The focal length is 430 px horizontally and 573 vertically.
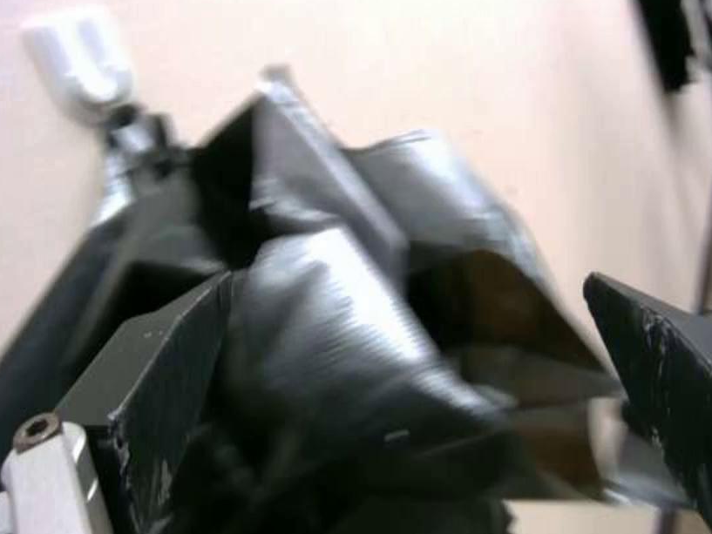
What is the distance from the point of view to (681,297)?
3.359 feet

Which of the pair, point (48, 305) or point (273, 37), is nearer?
point (48, 305)

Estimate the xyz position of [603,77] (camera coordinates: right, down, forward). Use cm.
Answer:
(51.3, -29.4, 86.4)

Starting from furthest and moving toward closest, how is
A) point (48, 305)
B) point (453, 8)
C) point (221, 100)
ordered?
point (453, 8) → point (221, 100) → point (48, 305)

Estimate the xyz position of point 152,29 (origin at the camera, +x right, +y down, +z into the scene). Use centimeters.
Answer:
(-13.5, -11.8, 28.6)

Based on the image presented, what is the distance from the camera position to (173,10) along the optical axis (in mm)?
298

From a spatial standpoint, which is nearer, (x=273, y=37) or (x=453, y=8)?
(x=273, y=37)

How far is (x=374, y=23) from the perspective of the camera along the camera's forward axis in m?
0.429

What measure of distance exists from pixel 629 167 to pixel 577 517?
61.7cm

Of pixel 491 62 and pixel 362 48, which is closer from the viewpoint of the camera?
pixel 362 48

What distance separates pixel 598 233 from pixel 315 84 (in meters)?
0.586

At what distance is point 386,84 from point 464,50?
16.4 cm

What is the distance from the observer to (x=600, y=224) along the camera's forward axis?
2.429 feet

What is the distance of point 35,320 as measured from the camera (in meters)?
0.198

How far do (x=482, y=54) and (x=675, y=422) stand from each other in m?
0.535

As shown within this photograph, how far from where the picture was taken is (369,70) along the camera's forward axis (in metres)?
0.413

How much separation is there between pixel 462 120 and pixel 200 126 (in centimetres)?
31.8

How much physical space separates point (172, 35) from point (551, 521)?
0.542 meters

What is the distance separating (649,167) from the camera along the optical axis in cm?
98.7

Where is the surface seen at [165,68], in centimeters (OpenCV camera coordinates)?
(-12.7, -9.9, 28.8)

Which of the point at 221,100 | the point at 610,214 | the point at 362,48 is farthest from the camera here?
the point at 610,214

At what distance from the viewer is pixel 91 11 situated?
10.41 inches

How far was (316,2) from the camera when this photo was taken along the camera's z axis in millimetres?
383
